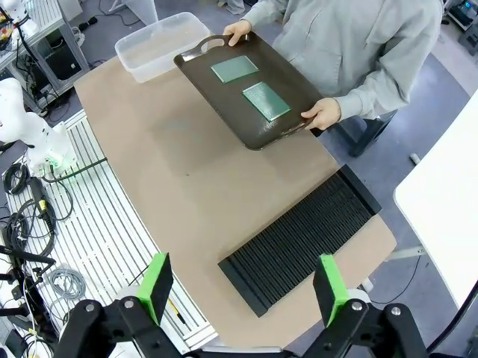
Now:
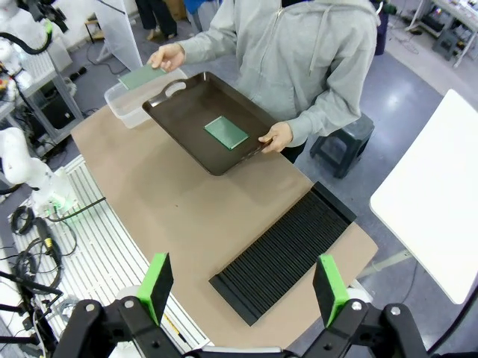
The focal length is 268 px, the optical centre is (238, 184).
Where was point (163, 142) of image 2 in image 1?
[178, 103]
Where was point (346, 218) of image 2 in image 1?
[371, 209]
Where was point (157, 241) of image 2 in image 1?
[163, 213]
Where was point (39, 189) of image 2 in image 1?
[34, 146]
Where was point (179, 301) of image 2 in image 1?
[182, 282]
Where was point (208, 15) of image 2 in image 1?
out of view
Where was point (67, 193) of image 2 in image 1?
[66, 151]
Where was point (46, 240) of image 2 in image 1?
[40, 202]
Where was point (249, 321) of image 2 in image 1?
[257, 312]
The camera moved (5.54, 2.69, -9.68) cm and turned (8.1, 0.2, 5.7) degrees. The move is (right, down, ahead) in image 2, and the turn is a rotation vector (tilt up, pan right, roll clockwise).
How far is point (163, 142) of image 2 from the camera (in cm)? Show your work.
Same point in image 1: (178, 103)
Lens distortion: too large to triangulate
Depth by eye ≈ 98.9 cm
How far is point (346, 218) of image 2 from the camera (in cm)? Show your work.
Same point in image 1: (371, 209)
Lens distortion: too large to triangulate
Depth by eye ≈ 81.8 cm
